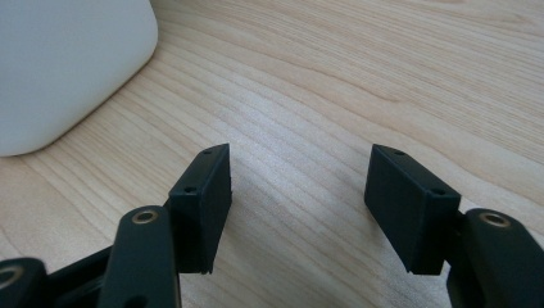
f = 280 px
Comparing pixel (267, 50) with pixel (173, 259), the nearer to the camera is pixel (173, 259).
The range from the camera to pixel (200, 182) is 70 mm.
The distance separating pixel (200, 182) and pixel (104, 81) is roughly 92 mm.
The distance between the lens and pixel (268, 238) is 102 mm.
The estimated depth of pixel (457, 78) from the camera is 137 mm.
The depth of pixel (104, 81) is 128 mm.
